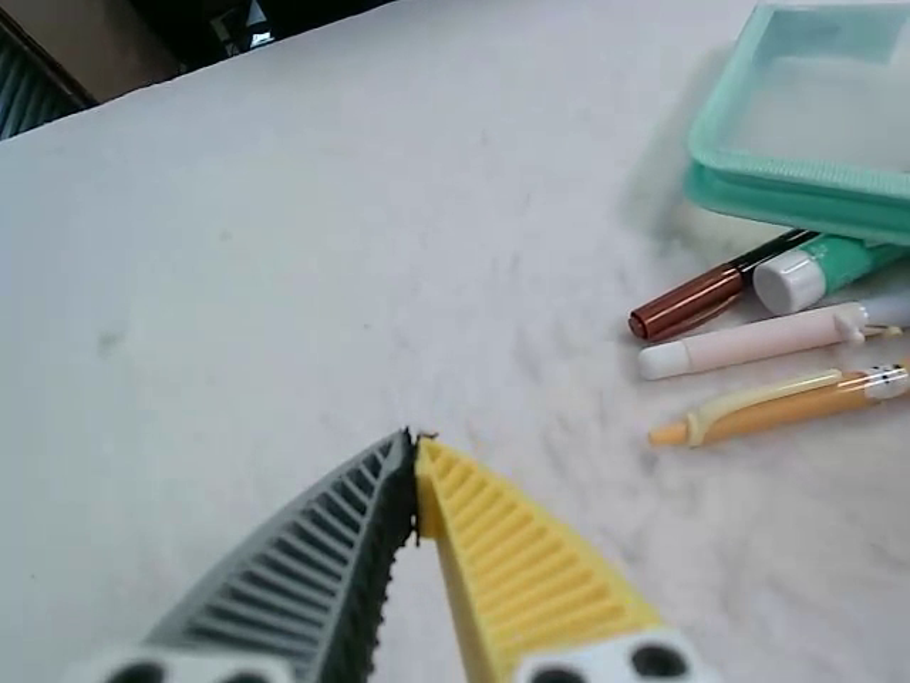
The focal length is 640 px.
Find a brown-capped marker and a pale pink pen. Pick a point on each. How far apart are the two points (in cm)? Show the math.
Brown-capped marker: pixel (704, 295), depth ≈ 21.8 cm
Pale pink pen: pixel (754, 343), depth ≈ 20.5 cm
Offset across the image ≈ 1.9 cm
Depth offset = 21.8 − 20.5 = 1.3 cm
Straight-line distance = √(offset across the image² + depth offset²) = √(1.9² + 1.3²) = 2.3 cm
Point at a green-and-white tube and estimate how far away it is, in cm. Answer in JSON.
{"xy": [825, 272], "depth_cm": 20.6}
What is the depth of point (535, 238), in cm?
27.0
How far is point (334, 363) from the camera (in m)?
0.255
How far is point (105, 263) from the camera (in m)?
0.330
